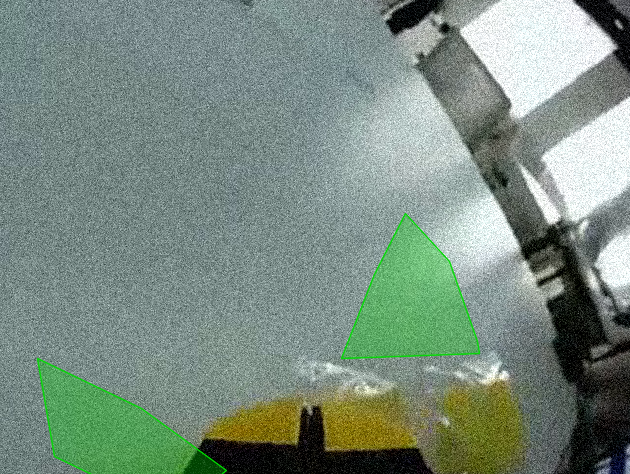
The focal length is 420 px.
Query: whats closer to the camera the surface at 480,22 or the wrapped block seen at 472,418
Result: wrapped block seen at 472,418
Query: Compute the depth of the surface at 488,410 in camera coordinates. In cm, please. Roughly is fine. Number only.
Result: 25
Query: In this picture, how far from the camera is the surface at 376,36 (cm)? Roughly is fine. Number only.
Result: 83
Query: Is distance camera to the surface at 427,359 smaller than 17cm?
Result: No
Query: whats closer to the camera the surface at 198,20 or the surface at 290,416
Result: surface at 290,416
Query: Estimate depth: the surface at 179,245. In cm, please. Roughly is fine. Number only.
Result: 19
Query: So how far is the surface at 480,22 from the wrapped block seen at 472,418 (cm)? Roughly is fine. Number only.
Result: 562
